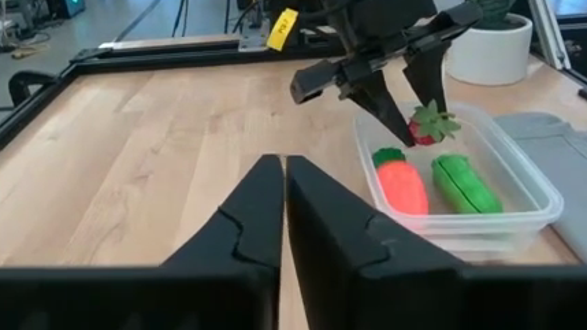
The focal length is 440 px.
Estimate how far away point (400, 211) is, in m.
0.326
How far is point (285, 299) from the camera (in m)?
0.303
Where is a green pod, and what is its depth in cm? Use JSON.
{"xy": [468, 195], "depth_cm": 34.2}
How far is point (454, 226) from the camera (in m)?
0.285
